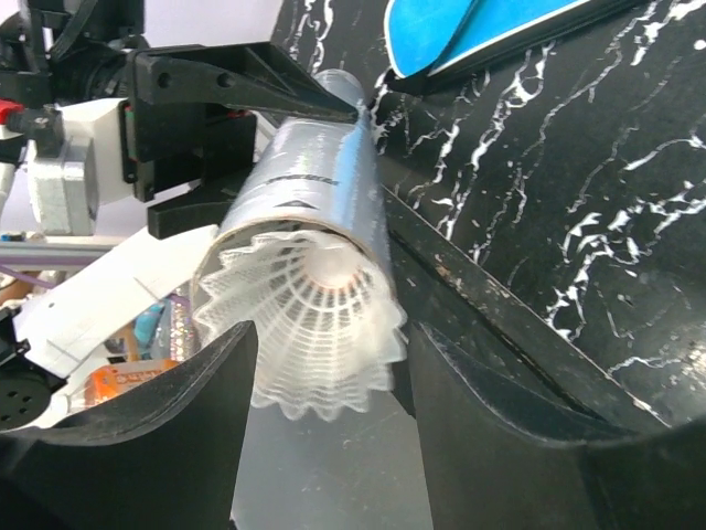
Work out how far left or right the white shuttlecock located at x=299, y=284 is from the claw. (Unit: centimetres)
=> About 1.1 cm to the left, I think.
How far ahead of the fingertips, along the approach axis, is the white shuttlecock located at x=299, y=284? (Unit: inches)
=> 0.8 in.
